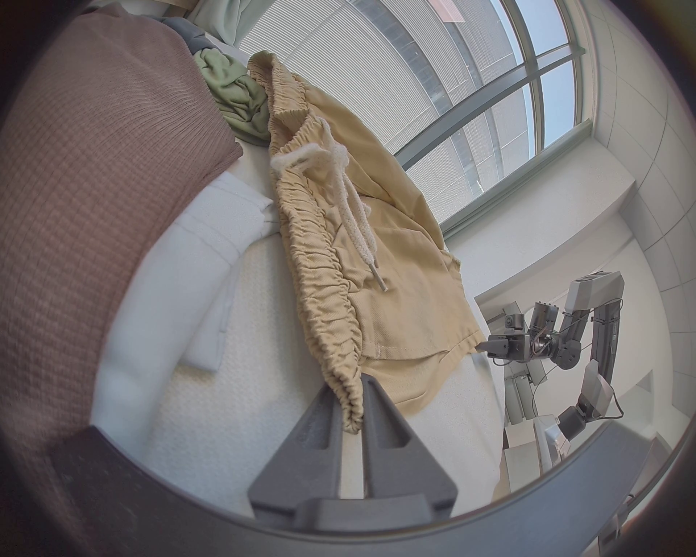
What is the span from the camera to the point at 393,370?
99 millimetres

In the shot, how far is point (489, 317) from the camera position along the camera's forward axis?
211.6 cm

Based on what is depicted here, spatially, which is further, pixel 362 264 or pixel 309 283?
pixel 362 264

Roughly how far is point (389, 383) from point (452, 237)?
2.27 metres

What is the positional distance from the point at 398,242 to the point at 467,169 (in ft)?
6.21

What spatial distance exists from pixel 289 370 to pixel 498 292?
263.2 centimetres

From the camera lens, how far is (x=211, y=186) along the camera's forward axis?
2.41 inches

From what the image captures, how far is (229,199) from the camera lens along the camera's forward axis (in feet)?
0.22

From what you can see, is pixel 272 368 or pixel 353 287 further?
pixel 353 287

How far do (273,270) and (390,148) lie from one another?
60.14 inches

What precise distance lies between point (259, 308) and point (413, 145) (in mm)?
1580

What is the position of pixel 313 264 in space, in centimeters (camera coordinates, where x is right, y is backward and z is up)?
(-1.5, -8.1, 0.7)

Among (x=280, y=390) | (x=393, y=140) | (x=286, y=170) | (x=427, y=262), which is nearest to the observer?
(x=280, y=390)

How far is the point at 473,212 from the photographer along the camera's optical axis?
1758 mm

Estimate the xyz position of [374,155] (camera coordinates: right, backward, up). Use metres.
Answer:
(0.025, -0.155, 0.116)

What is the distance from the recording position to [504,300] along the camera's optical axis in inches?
79.22

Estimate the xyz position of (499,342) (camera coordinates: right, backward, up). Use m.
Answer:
(0.289, -0.287, -0.120)

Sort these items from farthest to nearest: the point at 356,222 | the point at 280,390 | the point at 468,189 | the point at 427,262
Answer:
1. the point at 468,189
2. the point at 427,262
3. the point at 356,222
4. the point at 280,390

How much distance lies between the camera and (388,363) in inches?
3.84

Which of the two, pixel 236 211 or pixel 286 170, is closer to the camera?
pixel 236 211

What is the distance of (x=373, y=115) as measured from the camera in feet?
3.17

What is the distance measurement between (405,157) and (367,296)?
1.50 metres

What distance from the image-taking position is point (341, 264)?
0.09 m
